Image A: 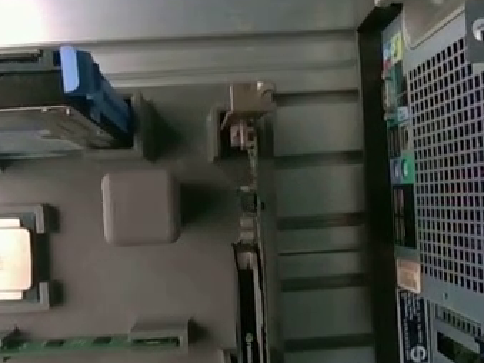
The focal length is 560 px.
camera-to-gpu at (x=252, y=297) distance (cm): 28
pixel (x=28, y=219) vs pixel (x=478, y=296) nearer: pixel (x=478, y=296)
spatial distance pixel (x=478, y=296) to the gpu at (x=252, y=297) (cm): 10
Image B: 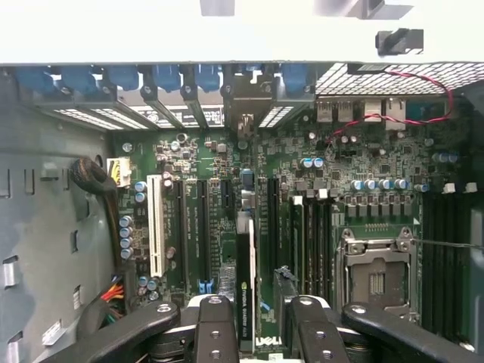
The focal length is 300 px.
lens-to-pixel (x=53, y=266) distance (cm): 18
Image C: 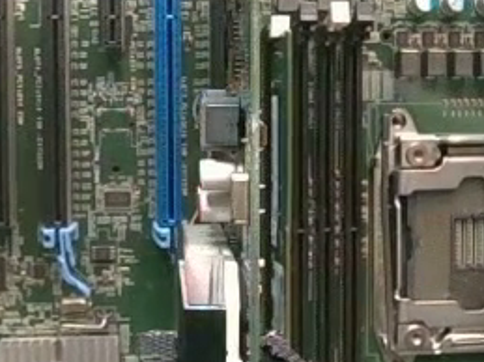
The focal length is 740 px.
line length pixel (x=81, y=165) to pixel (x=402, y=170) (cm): 12
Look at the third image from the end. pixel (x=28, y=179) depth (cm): 35
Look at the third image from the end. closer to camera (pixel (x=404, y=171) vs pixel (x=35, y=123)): pixel (x=35, y=123)
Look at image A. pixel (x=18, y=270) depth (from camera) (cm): 33
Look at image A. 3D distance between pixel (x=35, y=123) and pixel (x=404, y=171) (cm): 20
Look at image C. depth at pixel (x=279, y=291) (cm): 28
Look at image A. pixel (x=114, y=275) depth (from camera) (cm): 35
